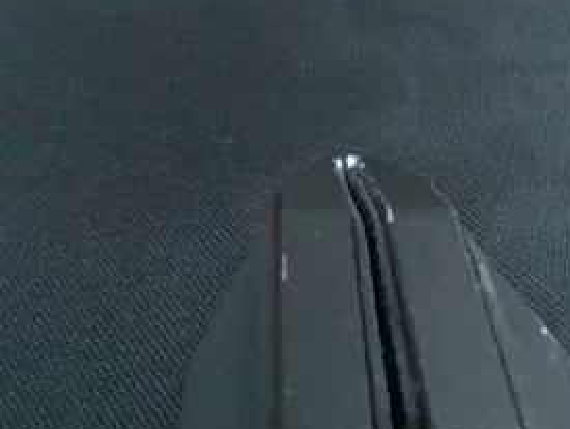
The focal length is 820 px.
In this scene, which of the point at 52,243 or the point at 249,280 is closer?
the point at 249,280

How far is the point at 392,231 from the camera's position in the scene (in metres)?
0.076

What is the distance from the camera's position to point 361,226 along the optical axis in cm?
7.7

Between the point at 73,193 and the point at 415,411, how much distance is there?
97 mm

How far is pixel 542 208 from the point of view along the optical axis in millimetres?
129

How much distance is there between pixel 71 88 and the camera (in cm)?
16.6

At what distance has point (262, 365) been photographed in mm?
65

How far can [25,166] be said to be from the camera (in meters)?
0.152

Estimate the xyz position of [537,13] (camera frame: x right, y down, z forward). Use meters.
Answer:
(0.052, -0.041, 0.165)

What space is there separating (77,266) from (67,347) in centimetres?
1.5

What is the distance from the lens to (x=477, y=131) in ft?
0.471

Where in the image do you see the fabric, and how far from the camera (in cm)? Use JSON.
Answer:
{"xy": [17, 131], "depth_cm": 15.9}

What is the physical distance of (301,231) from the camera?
0.076 metres

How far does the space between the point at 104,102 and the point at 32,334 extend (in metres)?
0.054

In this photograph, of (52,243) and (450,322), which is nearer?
(450,322)

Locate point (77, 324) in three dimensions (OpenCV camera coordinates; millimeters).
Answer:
(-31, 16, 125)

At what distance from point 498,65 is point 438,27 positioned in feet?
0.053

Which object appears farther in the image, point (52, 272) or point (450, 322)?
point (52, 272)
